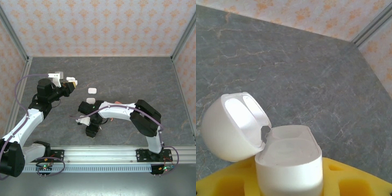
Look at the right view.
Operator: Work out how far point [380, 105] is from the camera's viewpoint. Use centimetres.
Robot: 67.9 centimetres
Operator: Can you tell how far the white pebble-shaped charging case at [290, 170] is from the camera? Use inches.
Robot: 2.3 inches
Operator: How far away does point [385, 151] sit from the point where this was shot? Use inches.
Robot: 21.6 inches
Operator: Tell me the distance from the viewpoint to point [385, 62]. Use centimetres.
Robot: 82.7 centimetres
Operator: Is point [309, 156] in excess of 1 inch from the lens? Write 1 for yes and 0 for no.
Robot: 1
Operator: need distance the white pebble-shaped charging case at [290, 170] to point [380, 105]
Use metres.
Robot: 0.679 metres
